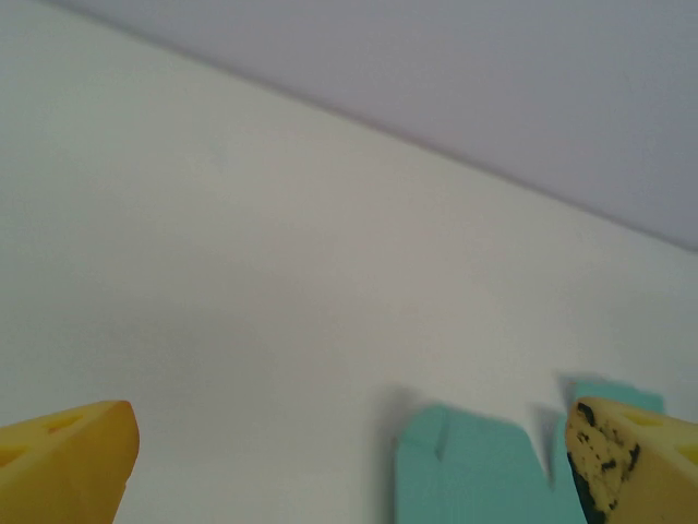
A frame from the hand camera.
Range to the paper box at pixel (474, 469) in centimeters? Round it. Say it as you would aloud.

thirty centimetres

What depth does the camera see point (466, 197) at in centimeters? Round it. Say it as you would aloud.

fifty-one centimetres

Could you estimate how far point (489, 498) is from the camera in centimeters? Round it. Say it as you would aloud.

twenty-nine centimetres

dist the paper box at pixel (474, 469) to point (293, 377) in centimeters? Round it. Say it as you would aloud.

fourteen centimetres

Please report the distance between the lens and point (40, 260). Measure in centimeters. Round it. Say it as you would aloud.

twenty-seven centimetres

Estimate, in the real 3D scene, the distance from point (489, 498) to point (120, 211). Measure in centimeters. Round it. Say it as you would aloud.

thirty-three centimetres

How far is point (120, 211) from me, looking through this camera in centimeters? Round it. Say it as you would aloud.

thirty-one centimetres

